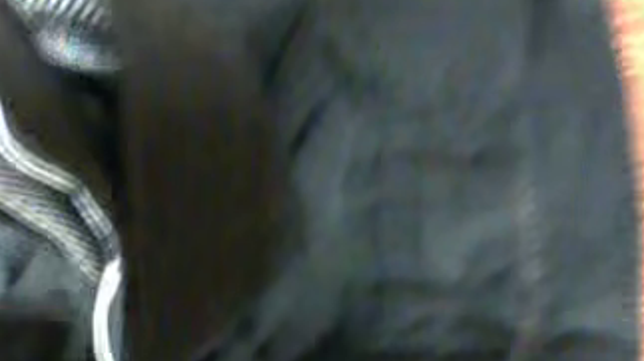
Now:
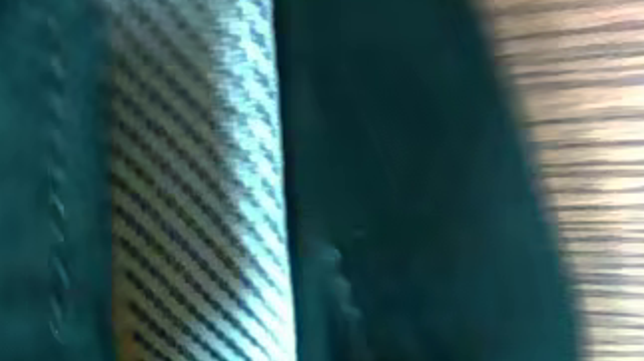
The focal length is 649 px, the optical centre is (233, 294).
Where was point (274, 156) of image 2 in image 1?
out of view
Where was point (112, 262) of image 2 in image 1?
out of view
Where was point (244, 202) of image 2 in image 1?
out of view
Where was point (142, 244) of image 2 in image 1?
out of view
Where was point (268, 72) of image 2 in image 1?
out of view
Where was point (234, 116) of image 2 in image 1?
out of view
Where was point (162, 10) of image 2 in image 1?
out of view
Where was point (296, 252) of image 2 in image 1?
out of view
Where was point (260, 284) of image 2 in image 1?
out of view
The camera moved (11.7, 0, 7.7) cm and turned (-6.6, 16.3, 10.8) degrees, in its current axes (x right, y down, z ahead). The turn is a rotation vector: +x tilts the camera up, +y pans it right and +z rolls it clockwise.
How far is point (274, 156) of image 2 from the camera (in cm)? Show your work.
Match in image 1: out of view, so can't triangulate
Depth ≈ 8.6 cm
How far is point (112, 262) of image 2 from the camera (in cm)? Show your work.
Match in image 1: out of view, so can't triangulate
Depth ≈ 9.2 cm
